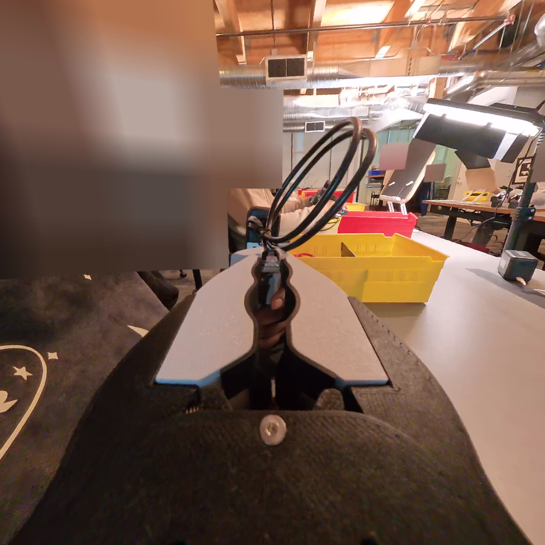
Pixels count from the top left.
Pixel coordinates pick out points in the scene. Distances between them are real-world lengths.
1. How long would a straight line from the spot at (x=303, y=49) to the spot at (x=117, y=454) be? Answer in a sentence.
Taking depth into account, the spot at (x=303, y=49) and the spot at (x=117, y=454) are 576.7 cm apart.
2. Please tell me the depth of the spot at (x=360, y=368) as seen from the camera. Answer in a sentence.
The spot at (x=360, y=368) appears at a camera distance of 6.7 cm.
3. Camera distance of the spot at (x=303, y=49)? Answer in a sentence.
The camera is separated from the spot at (x=303, y=49) by 411.5 cm.
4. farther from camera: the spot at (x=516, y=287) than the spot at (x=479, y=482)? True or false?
true
